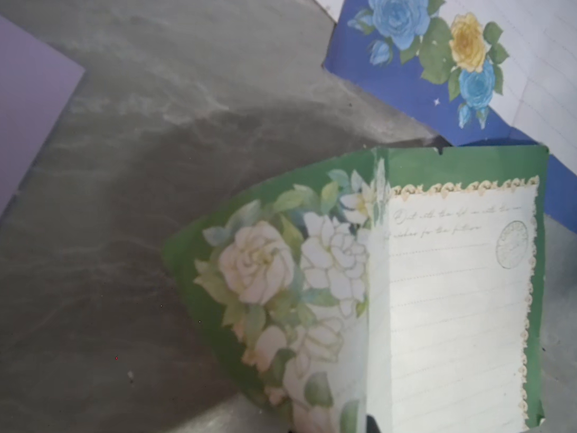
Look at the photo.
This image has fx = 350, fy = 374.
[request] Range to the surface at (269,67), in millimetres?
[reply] Around 109 millimetres.
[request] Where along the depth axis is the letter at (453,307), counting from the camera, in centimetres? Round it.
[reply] Around 14 centimetres.
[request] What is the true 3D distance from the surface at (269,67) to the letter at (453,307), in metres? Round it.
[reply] Around 0.11 metres.
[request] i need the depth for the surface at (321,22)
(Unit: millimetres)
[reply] Around 112 millimetres.
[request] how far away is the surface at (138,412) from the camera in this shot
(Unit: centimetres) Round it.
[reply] Around 10 centimetres.
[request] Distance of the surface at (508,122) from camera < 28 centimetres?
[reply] Yes.
